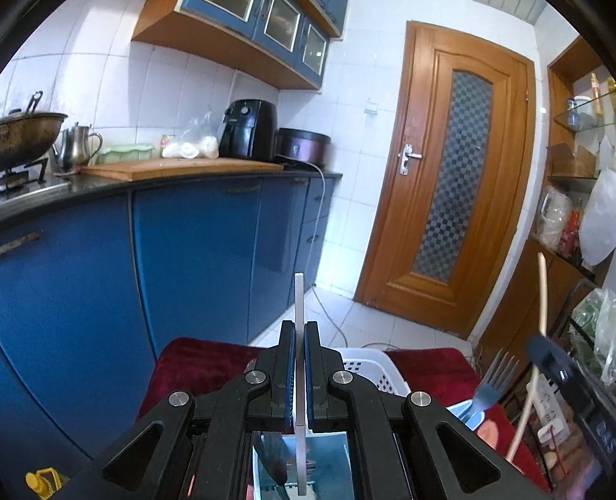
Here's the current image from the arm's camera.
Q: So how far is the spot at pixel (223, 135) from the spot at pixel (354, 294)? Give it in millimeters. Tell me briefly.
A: roughly 1252 millimetres
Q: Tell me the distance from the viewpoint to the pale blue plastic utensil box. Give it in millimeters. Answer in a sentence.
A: Its depth is about 141 millimetres.
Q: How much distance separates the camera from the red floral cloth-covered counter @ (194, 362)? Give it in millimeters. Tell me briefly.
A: Depth: 319 millimetres.
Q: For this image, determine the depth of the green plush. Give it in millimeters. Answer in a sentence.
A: I can't answer that: there isn't a green plush in the photo.
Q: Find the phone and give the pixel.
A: There isn't a phone in this view.
